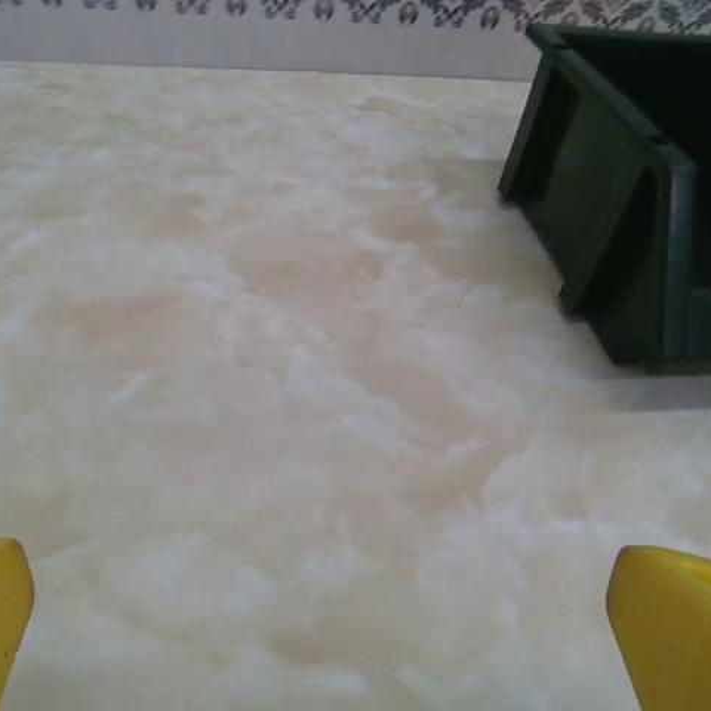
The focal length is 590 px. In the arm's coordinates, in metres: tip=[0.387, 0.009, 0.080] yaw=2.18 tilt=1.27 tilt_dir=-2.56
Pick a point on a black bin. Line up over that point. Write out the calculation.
Black bin: at (651, 194)
Where the gripper would land: (292, 704)
Offset right in the picture ≈ 0.113 m
Offset up in the picture ≈ 0.138 m
Picture right, in the arm's axes = (cos(yaw), sin(yaw)) = (cos(2.18), sin(2.18)) = (-0.572, 0.820)
Picture up, in the arm's axes = (-sin(yaw), cos(yaw)) = (-0.820, -0.572)
Move = offset right · picture right + offset up · picture up = 0.113 · (-0.572, 0.820) + 0.138 · (-0.820, -0.572) = (-0.178, 0.014) m
New position = tip + move = (0.387, 0.009) + (-0.178, 0.014) = (0.209, 0.023) m
Distance to move = √((-0.178)² + 0.014²) = 0.179 m
Lined up already (within 0.02 m)? 0.179 ≥ 0.02, so no
